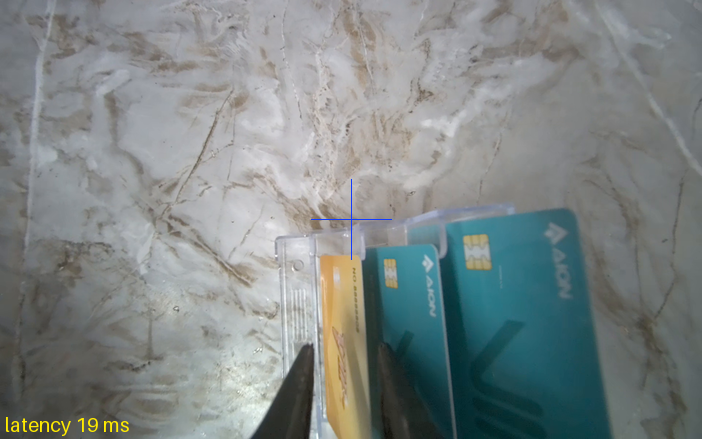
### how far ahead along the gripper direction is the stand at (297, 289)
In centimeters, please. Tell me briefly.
About 7.1cm.

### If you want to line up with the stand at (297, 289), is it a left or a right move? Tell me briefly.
From what I can see, left.

